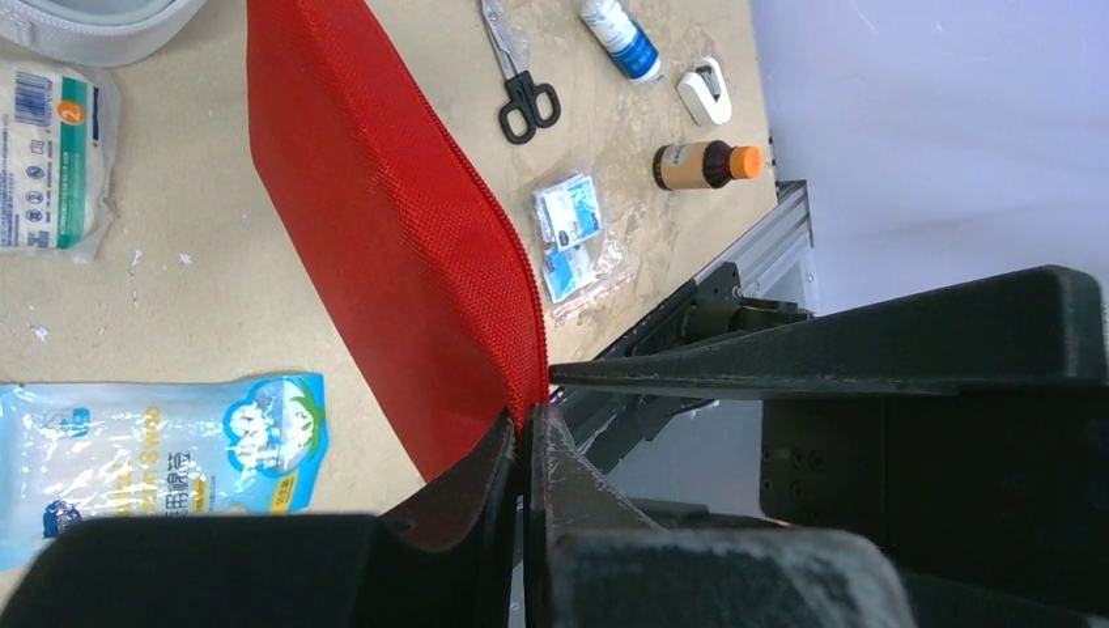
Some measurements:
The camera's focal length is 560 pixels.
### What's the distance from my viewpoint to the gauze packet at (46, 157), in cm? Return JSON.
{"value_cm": 25}

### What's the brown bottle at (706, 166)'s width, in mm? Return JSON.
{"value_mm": 42}

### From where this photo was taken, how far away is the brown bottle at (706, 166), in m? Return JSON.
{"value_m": 0.52}

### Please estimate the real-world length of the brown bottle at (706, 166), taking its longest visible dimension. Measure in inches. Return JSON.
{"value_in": 4}

